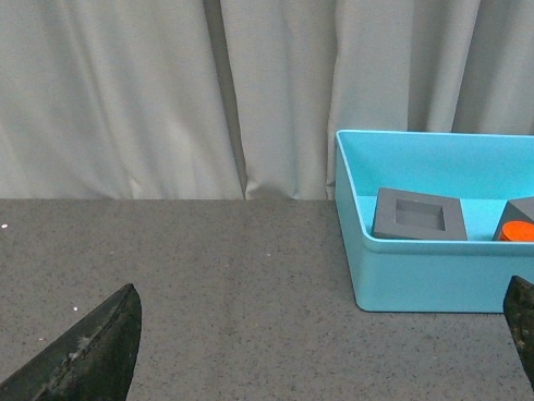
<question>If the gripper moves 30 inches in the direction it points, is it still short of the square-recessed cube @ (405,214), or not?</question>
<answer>nope</answer>
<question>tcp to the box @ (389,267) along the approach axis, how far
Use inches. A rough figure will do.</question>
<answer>10 inches</answer>
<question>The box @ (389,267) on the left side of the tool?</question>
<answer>nope</answer>
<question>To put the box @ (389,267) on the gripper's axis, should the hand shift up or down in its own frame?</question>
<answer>down</answer>
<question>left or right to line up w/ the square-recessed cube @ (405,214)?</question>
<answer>right</answer>
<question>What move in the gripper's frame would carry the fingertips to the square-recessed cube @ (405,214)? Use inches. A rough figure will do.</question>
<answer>right: 5 inches, down: 7 inches, forward: 13 inches</answer>
